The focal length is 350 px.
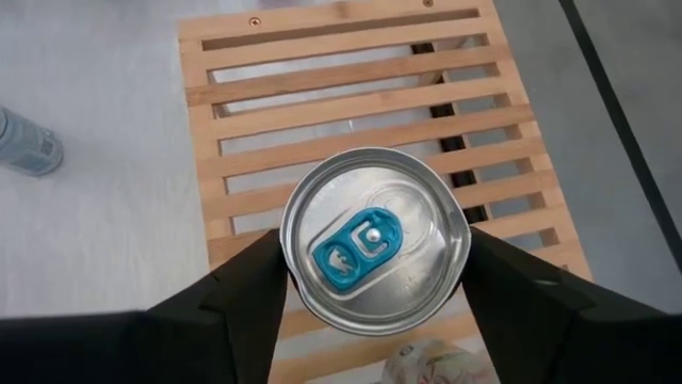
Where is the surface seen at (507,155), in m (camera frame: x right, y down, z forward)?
(0.125, -0.028, 0.258)

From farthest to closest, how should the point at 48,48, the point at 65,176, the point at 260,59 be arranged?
the point at 48,48, the point at 65,176, the point at 260,59

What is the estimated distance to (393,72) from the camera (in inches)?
10.38

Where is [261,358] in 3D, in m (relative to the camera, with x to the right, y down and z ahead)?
(-0.019, 0.041, 0.084)

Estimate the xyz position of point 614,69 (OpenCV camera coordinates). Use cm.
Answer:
(118.6, -52.8, 148.3)

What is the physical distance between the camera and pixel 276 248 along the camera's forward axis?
9.4cm

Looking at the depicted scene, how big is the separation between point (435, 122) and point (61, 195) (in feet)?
1.320

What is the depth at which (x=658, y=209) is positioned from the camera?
1.345 meters

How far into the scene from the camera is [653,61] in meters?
1.515

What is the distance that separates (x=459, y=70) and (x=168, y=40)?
36.7 cm

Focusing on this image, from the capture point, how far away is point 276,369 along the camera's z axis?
209mm

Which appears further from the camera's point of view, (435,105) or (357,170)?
(435,105)

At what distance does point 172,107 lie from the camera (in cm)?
41.8

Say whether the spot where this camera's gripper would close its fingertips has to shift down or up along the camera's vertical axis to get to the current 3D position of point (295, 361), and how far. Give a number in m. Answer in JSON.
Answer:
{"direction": "down", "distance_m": 0.085}

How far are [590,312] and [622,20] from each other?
2.092 metres

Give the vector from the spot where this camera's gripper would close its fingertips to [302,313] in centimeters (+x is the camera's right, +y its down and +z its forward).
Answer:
(-3.4, 5.7, 10.9)

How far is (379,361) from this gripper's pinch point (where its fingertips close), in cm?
15.0

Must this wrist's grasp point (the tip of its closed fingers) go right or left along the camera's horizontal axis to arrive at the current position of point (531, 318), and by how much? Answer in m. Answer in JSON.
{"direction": "right", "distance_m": 0.029}

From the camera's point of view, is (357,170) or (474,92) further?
(474,92)

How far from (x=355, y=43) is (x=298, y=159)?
0.339 ft

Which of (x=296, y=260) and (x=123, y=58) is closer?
(x=296, y=260)

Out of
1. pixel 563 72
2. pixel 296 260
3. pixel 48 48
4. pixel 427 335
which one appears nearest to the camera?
pixel 296 260

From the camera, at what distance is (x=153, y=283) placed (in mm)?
370

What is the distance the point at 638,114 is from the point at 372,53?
66.64 inches

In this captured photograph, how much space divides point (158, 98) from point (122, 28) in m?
0.111

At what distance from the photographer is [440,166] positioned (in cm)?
25.0

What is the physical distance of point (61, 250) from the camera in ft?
1.205
